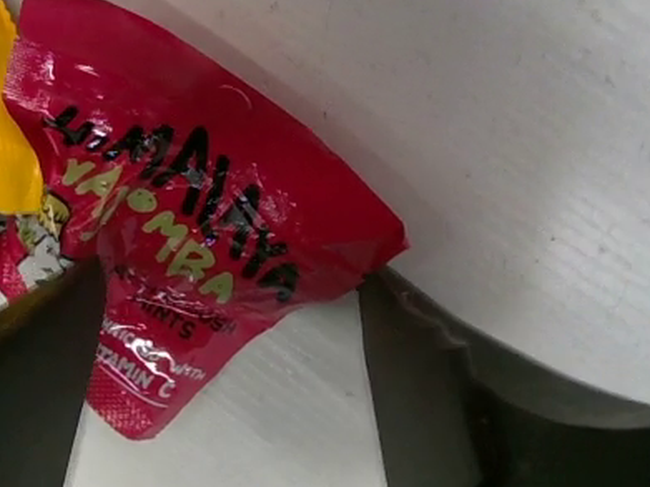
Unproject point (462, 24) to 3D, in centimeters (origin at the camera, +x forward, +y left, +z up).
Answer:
(12.0, -2.5, 4.0)

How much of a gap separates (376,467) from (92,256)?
0.10 m

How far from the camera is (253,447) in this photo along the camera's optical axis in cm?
18.5

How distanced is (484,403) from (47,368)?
0.07 metres

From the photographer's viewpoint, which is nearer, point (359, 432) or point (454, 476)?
point (454, 476)

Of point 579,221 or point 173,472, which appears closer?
point 579,221

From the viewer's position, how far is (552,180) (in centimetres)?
13.1

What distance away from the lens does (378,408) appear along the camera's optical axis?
0.13 m

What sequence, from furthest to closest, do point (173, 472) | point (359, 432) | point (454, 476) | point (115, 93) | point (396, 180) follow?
point (173, 472) > point (359, 432) > point (396, 180) > point (115, 93) > point (454, 476)

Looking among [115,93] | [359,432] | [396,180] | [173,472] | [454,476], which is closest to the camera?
[454,476]

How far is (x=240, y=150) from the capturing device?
123 millimetres

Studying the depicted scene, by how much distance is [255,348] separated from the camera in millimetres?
168

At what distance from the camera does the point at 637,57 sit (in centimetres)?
11.7

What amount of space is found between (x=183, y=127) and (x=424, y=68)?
47 mm

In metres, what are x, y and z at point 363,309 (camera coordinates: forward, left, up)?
(0.151, -0.008, -0.015)

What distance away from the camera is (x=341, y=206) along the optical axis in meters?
0.13

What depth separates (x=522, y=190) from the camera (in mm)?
133

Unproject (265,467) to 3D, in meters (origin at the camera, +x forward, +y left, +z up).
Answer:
(0.188, 0.017, -0.064)

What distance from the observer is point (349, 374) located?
0.17 meters

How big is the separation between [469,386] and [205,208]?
0.209 ft
